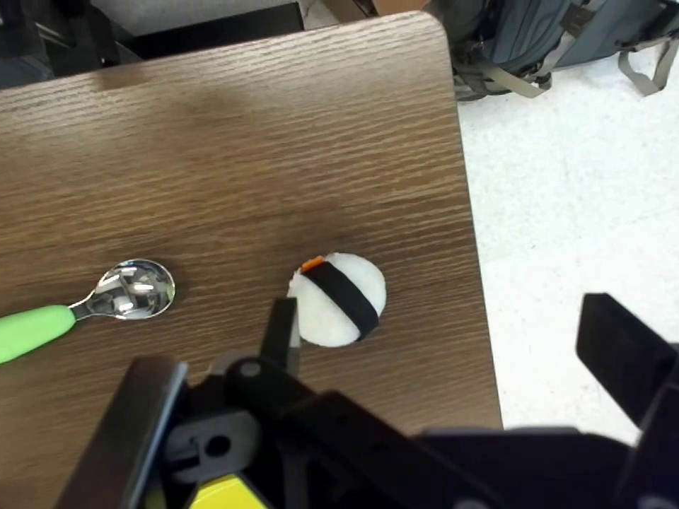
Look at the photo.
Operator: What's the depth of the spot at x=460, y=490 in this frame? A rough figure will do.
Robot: 7 cm.
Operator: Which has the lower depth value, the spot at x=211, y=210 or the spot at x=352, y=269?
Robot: The spot at x=352, y=269.
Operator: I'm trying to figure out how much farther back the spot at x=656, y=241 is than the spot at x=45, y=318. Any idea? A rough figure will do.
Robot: 78 cm.
